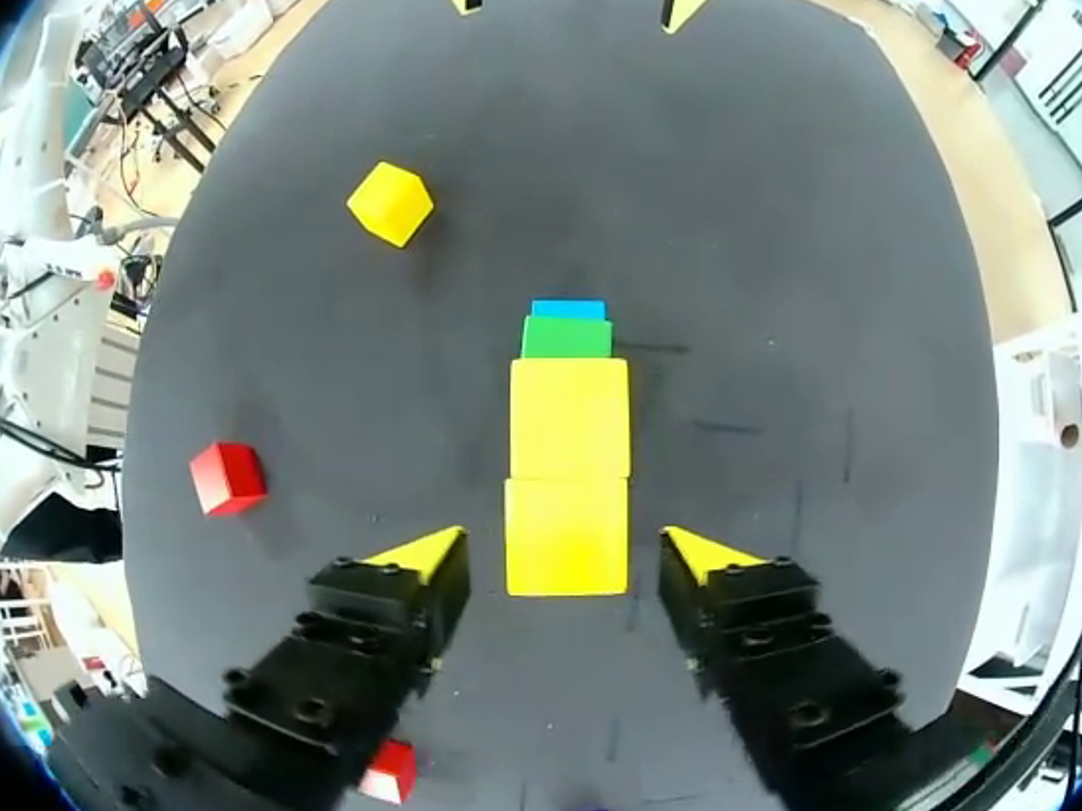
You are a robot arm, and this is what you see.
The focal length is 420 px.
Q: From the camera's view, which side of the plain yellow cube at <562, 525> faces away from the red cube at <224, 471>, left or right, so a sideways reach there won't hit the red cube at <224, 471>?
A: Right
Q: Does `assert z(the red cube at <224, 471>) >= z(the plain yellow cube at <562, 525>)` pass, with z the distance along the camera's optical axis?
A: Yes
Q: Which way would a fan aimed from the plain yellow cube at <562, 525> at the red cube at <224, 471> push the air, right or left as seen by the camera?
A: Left
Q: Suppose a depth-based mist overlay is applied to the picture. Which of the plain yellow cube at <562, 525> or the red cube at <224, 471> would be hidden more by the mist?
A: The red cube
